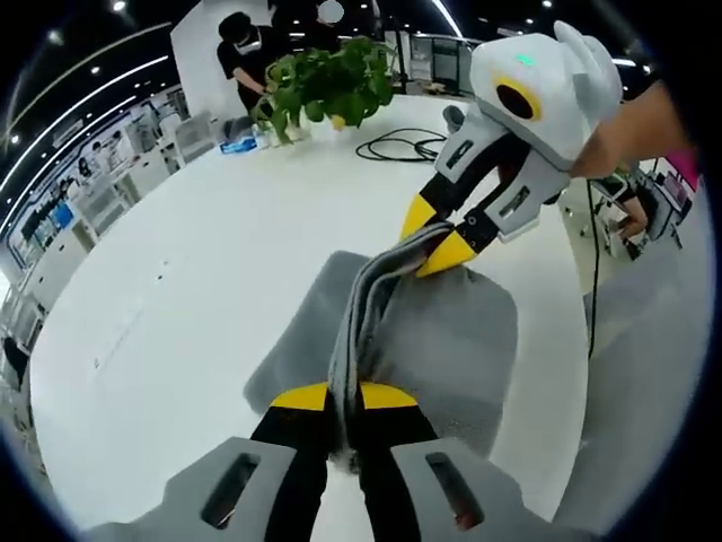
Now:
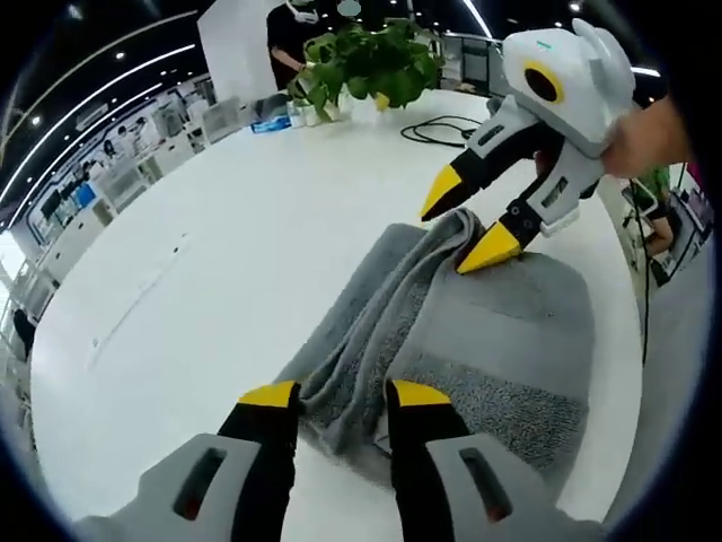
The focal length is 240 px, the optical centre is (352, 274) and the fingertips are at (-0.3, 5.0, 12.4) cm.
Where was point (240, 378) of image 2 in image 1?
[224, 387]
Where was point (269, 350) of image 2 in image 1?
[243, 361]
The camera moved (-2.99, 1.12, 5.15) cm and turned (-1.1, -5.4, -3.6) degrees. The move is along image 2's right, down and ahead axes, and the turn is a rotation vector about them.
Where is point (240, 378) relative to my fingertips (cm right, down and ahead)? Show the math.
Match in image 1: (224, 387)
Lens distortion: too large to triangulate
Depth by eye: about 15.2 cm
Right of the camera: about -8.3 cm
Down from the camera: about 7.7 cm
Offset = (right, down, depth) - fingertips = (-8.3, 7.7, 15.2) - (-0.3, 5.0, 12.4) = (-8.0, 2.7, 2.8) cm
Would closing now pinch that exact spot? no
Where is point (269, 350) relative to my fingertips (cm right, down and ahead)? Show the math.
Match in image 1: (243, 361)
Lens distortion: too large to triangulate
Depth by eye: about 16.6 cm
Right of the camera: about -6.3 cm
Down from the camera: about 5.7 cm
Offset = (right, down, depth) - fingertips = (-6.3, 5.7, 16.6) - (-0.3, 5.0, 12.4) = (-6.0, 0.7, 4.2) cm
Would closing now pinch that exact spot? no
